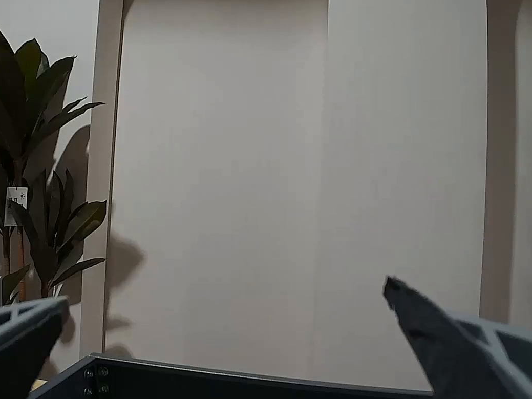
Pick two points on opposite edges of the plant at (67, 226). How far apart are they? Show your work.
Real size ≈ 26.5 cm
Endpoints: (28, 240), (105, 214)
Size in pixels = √((105 - 28)² + (240 - 214)²) = 81 px
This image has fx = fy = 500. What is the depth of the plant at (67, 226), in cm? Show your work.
Depth = focal length × real size / size in pixels = 500 × 26.5 / 81 = 163.6 cm
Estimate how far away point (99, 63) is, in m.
1.752
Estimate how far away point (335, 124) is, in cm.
155.6
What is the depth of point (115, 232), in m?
1.888
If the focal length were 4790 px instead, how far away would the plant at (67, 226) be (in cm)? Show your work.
Depth = focal length × real size / size in pixels = 4790 × 26.5 / 81 = 1567.1 cm
